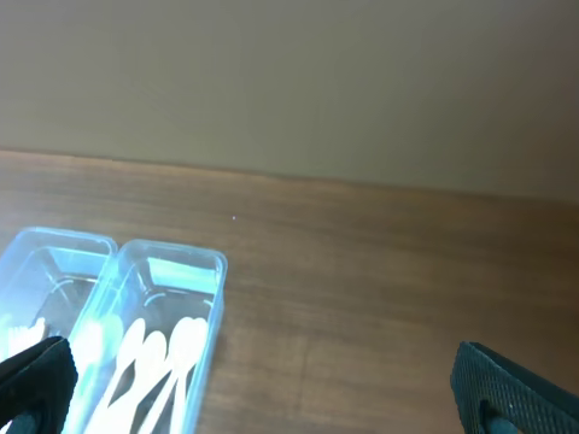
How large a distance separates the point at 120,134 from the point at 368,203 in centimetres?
43.4

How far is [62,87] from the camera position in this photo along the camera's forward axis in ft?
1.89

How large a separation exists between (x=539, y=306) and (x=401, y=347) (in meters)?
0.21

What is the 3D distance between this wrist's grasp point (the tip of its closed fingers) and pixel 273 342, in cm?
41.8

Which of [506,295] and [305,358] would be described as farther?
[506,295]

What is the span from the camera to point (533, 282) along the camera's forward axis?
1.901 feet

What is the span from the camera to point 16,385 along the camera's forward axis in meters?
0.07

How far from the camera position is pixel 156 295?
0.52m

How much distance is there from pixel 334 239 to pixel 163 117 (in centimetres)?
33.1

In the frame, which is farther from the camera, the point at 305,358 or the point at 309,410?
the point at 305,358

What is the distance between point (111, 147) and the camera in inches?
26.43

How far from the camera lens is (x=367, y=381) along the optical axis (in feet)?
1.55

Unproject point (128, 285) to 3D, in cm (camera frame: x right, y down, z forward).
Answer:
(-20.3, 8.6, 48.0)

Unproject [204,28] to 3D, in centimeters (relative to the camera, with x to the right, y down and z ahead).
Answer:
(-10.9, -24.2, 49.2)

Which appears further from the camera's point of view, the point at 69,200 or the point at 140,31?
the point at 69,200

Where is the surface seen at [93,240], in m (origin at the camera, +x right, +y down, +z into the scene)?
(-0.238, 0.029, 0.459)

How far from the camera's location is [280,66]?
0.53m

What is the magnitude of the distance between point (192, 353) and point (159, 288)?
112mm

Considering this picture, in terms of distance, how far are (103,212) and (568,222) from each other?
2.468ft

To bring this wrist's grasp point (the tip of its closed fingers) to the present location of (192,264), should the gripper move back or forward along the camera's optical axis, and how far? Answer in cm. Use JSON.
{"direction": "forward", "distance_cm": 38.4}

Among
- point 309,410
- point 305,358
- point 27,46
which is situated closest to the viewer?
point 309,410

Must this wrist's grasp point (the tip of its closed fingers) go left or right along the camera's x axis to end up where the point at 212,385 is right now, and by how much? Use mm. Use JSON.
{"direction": "left", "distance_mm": 84}

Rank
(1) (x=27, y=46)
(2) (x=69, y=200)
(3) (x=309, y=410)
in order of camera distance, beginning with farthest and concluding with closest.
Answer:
(2) (x=69, y=200) > (1) (x=27, y=46) > (3) (x=309, y=410)

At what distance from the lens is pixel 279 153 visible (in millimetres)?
651

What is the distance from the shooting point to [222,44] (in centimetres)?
50.8

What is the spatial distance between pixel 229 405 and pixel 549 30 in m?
0.57

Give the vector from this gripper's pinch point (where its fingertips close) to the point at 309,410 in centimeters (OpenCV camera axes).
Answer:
(2.9, 18.5, 35.1)
